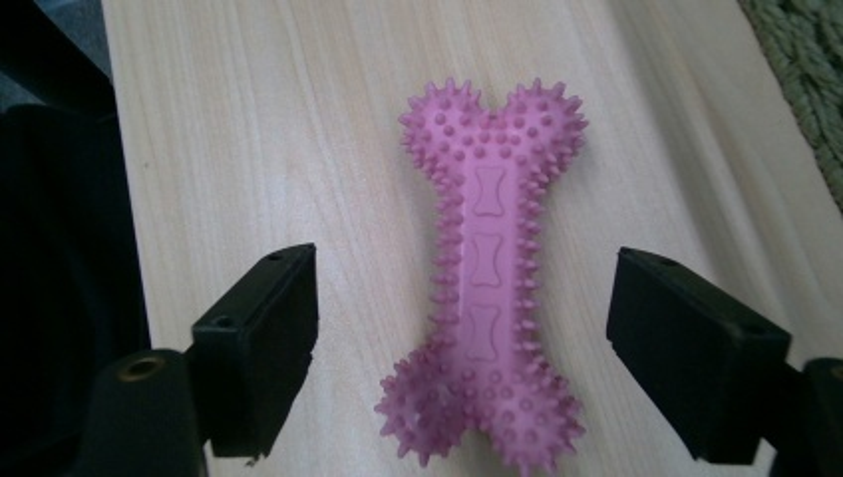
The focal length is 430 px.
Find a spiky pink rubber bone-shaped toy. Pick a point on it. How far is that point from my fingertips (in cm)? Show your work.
Where the fingertips would meet: at (455, 263), depth ≈ 11.2 cm
Spiky pink rubber bone-shaped toy: at (476, 382), depth ≈ 12.1 cm
Ahead = object depth − fingertip depth = 12.1 − 11.2 = 0.9 cm
Right of the fingertips ≈ 0.7 cm
Down from the fingertips ≈ 3.4 cm
Total distance = √(ahead² + right² + down²) = √(0.9² + 0.7² + 3.4²) = 3.6 cm
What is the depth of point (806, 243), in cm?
14.0
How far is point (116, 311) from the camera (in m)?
0.230
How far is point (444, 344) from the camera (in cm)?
12.5
